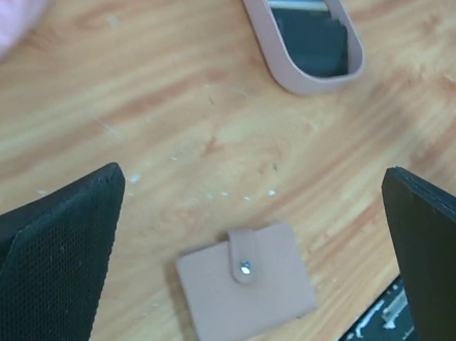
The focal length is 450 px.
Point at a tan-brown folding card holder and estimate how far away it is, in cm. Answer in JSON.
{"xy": [246, 281], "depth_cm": 35.3}
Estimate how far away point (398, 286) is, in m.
0.435
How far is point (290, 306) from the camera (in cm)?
36.6
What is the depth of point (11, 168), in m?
0.333
